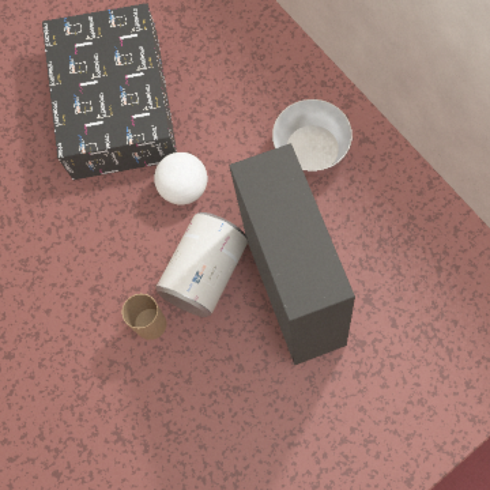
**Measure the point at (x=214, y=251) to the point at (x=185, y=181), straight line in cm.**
10.3

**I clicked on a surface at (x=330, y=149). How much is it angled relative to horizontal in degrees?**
1

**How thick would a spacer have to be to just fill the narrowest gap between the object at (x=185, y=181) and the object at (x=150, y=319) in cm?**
13.2

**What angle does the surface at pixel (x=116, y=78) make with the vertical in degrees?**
90

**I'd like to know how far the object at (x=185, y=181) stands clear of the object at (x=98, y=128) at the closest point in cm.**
0.9

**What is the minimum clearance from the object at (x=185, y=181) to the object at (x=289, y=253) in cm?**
7.5

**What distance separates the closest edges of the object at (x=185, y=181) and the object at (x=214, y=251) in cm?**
2.5

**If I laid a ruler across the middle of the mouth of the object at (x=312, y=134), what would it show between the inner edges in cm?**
9.9

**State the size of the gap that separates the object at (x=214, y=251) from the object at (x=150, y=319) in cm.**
1.2

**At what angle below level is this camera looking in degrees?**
70

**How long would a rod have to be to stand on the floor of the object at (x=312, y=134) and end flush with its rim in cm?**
4.2

